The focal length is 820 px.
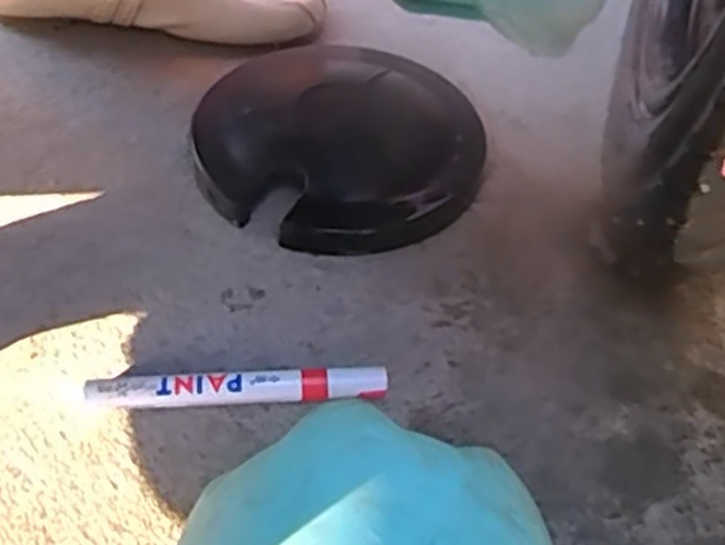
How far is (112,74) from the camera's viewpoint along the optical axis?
0.57 m

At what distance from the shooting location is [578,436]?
39.5 centimetres

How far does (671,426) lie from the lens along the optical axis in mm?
402

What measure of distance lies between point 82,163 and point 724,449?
0.40 metres

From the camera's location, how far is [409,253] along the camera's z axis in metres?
0.47

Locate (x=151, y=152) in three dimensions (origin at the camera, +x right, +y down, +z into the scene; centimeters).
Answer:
(-13.3, -7.5, 51.6)

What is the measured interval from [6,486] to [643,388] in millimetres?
308

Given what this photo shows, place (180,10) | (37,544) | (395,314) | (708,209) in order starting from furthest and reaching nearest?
(180,10) → (395,314) → (37,544) → (708,209)

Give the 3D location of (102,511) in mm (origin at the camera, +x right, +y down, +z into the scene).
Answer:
(-114, 105, 360)

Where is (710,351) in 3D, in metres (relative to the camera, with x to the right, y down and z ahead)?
(0.184, 0.042, 0.433)

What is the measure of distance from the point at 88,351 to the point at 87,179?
133 mm

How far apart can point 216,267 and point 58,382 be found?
0.10 m

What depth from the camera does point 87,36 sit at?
0.60 meters

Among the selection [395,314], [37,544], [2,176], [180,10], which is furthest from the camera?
[180,10]

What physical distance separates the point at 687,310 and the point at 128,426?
301mm

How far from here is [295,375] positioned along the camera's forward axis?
39.5cm

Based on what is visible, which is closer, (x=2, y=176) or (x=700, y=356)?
(x=700, y=356)

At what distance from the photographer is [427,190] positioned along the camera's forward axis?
486mm

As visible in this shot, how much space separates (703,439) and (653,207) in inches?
5.39

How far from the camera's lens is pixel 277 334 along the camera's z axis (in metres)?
0.43

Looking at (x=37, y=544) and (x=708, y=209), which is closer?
(x=708, y=209)

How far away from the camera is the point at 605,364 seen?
0.42 metres

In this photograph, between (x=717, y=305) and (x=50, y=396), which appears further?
(x=717, y=305)
